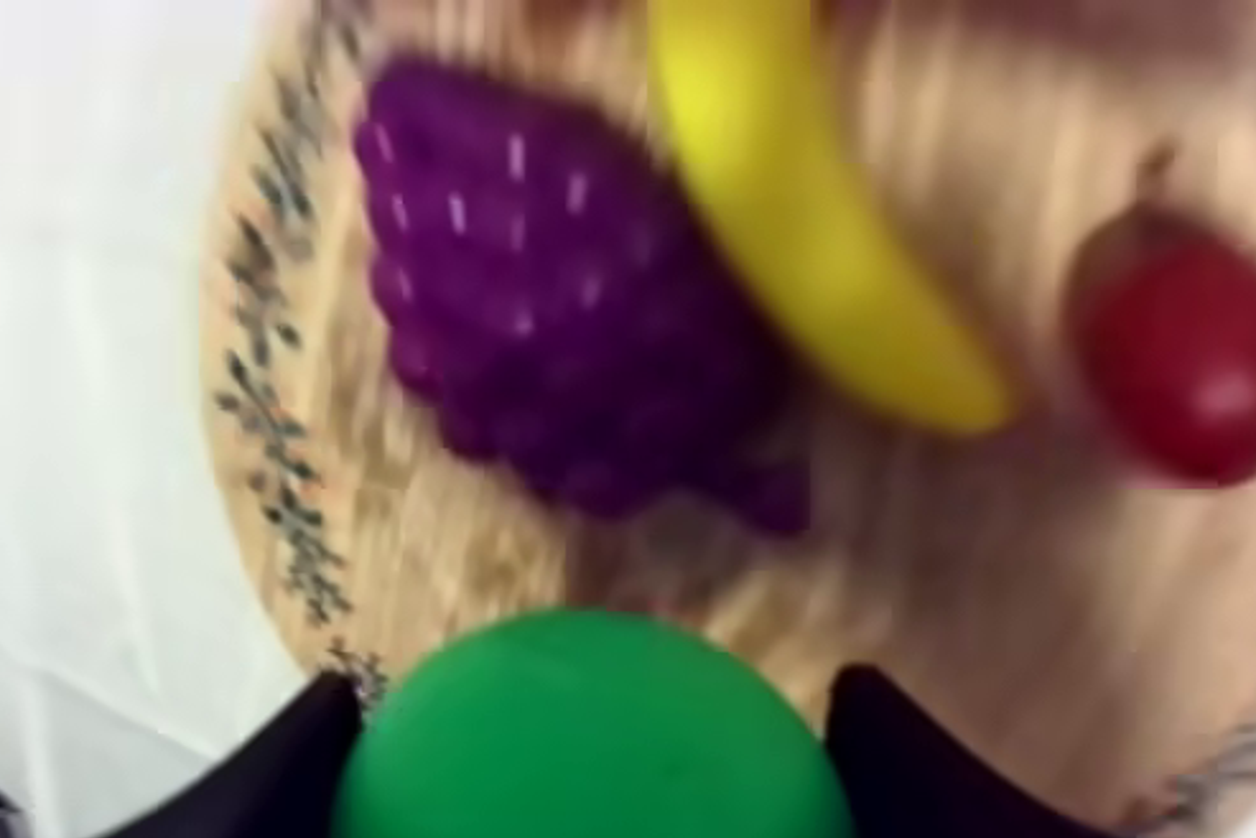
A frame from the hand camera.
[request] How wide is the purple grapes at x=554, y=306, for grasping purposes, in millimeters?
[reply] 64 mm
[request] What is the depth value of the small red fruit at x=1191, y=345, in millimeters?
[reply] 153 mm
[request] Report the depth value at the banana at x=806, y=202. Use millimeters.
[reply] 171 mm
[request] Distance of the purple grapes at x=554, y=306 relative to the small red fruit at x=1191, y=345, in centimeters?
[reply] 11.6 cm
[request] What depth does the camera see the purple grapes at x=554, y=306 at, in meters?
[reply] 0.180 m
